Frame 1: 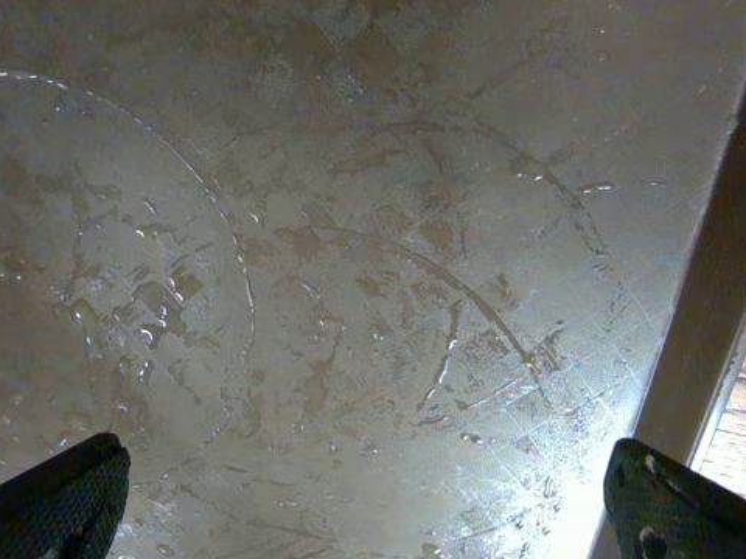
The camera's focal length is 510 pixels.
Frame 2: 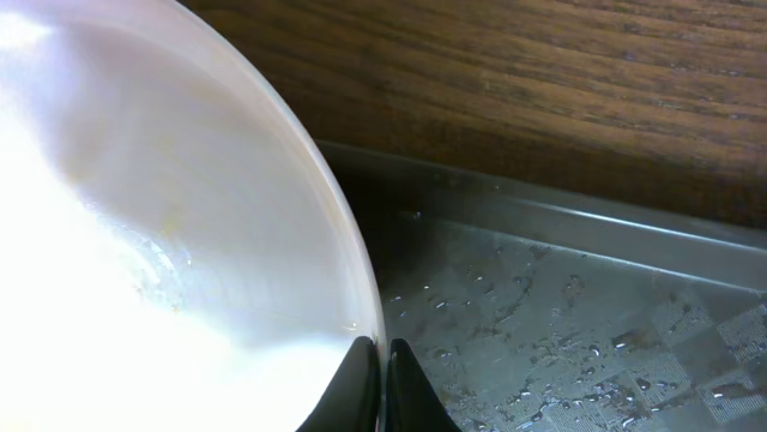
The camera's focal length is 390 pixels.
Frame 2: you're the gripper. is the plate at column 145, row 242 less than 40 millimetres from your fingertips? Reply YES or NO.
NO
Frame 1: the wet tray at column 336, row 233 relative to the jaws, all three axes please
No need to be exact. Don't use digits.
Left by nine millimetres / up by twenty millimetres / forward by seventy-three millimetres
